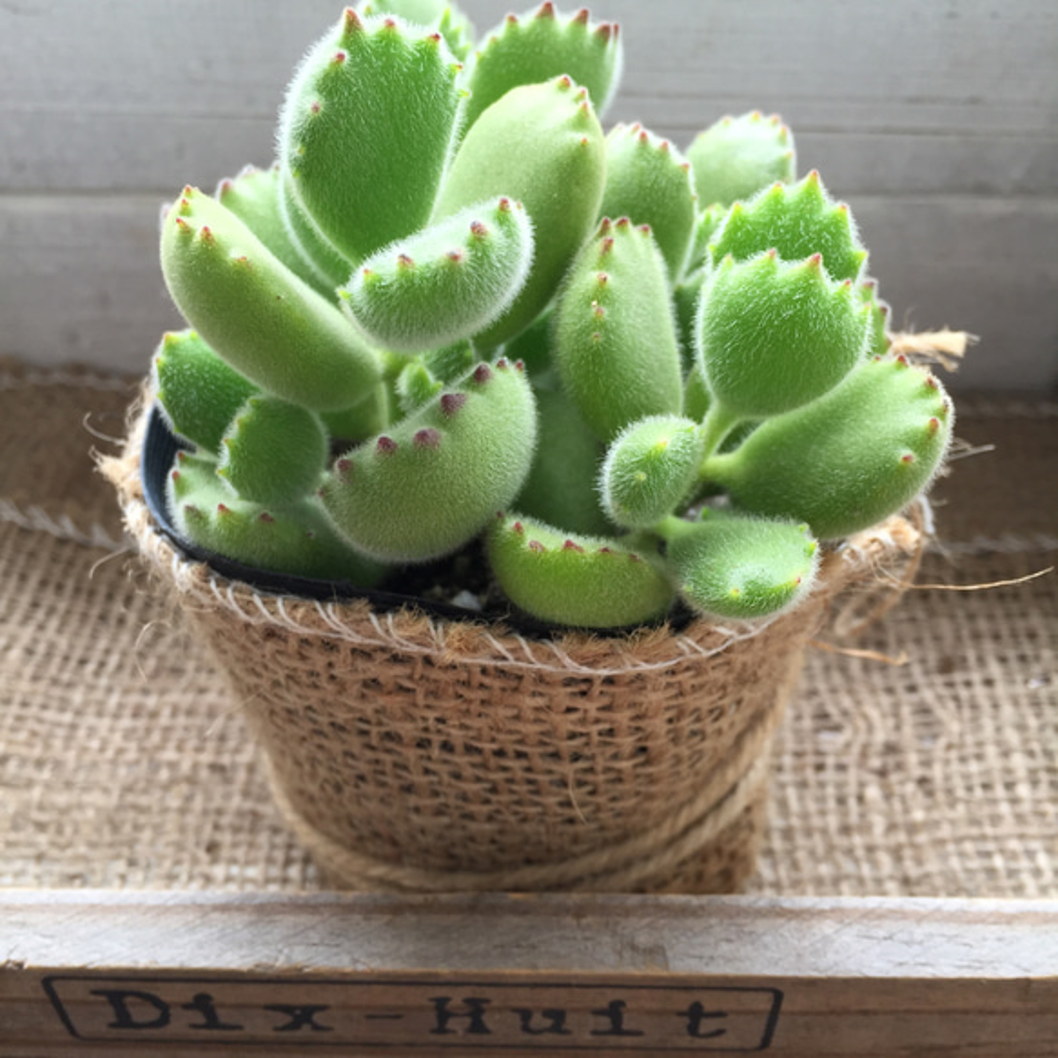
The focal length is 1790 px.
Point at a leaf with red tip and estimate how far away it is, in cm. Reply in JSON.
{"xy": [576, 577], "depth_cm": 17.4}
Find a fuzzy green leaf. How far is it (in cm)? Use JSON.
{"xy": [536, 176], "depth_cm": 17.9}
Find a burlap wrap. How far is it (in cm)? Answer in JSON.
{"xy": [503, 728], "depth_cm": 19.2}
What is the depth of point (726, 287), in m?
0.17
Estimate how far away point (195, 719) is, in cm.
26.9
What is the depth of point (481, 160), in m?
0.18
